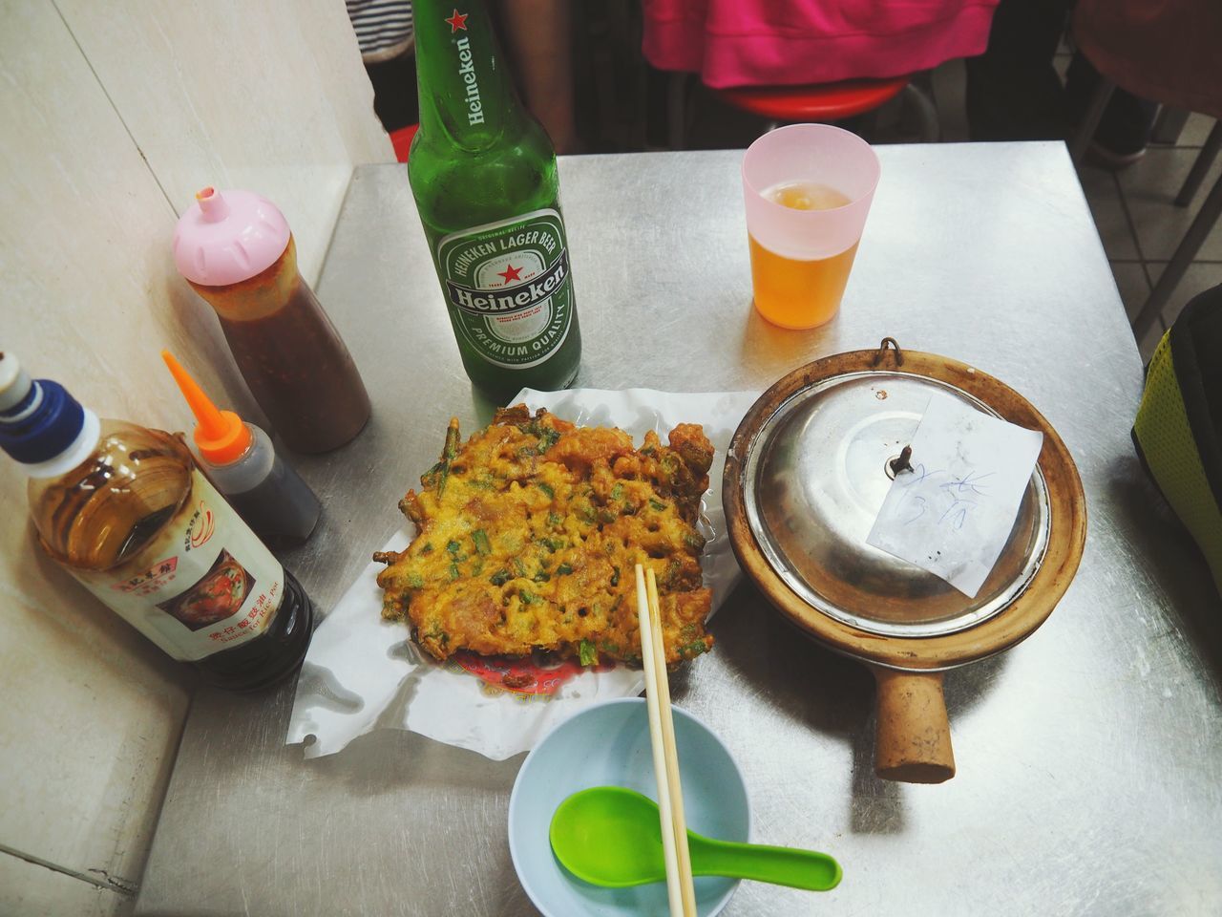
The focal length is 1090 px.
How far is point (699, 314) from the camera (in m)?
0.738
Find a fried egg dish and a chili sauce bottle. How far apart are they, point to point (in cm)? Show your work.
Fried egg dish: pixel (553, 542), depth ≈ 58.3 cm
Chili sauce bottle: pixel (271, 319), depth ≈ 58.7 cm
Difference across the image ≈ 19.4 cm
Depth difference = 58.7 − 58.3 = 0.4 cm
Distance = √(difference across the image² + depth difference²) = √(19.4² + 0.4²) = 19.4 cm
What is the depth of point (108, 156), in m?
0.550
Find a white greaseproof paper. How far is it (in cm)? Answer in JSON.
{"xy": [450, 693], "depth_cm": 55.7}
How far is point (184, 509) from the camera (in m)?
0.491
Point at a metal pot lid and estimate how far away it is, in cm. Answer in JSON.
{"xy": [845, 499], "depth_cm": 54.1}
